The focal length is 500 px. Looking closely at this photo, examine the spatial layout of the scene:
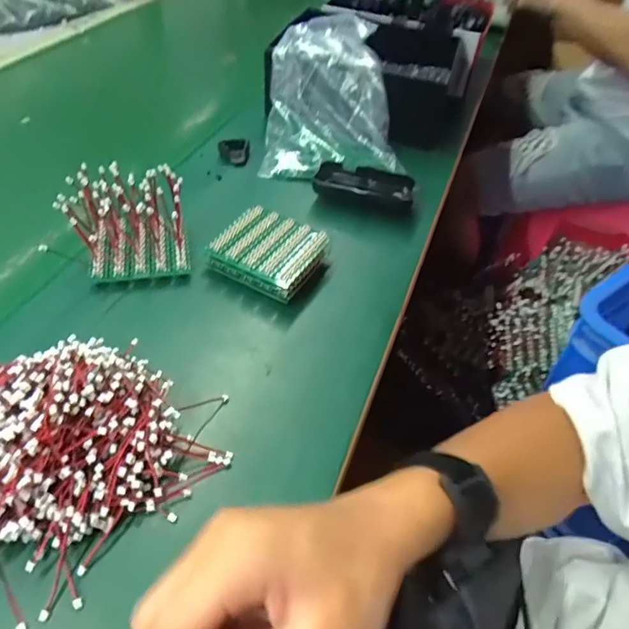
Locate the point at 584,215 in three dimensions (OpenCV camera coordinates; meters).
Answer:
(0.649, -0.237, 1.206)

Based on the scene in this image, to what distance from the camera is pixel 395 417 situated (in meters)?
0.837

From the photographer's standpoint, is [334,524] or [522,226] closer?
[334,524]

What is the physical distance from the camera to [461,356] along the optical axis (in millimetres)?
833

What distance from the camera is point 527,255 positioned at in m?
1.241

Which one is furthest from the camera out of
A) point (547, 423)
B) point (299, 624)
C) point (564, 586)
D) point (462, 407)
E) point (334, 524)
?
point (462, 407)

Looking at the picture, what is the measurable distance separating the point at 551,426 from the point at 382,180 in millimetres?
332

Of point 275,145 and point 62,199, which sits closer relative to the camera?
point 62,199

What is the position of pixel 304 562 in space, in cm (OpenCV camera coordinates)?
(-0.4, 9.5, 19.2)

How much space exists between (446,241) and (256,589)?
1027 millimetres

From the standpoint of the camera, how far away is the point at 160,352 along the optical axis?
41.4cm

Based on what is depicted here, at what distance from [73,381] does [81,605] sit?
0.126 meters

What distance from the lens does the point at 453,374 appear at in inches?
34.10

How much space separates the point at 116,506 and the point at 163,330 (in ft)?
0.525

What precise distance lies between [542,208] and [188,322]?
971 mm

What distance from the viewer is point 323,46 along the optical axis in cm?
63.3

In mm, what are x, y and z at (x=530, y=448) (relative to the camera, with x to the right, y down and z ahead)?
(144, 89, 333)

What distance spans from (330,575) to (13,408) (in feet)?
0.707

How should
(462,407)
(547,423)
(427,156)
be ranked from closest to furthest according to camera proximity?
(547,423)
(427,156)
(462,407)

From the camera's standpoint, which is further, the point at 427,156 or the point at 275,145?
the point at 427,156

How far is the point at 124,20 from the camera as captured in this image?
1.156 metres

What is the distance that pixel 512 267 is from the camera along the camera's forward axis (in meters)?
1.045

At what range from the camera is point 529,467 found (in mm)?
327
